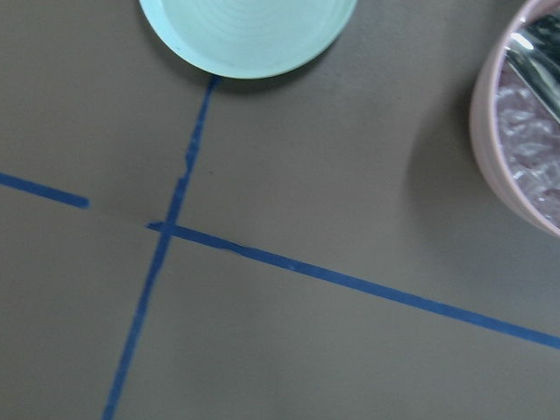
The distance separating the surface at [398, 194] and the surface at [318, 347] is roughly 15 cm.
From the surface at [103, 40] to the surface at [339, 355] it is 34 cm.
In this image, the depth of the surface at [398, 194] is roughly 36 cm.
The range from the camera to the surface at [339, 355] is 36 cm.
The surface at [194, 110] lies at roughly 36 cm from the camera.
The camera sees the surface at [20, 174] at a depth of 36 cm.
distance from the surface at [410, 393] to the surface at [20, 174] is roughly 39 cm
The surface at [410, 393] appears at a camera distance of 36 cm.
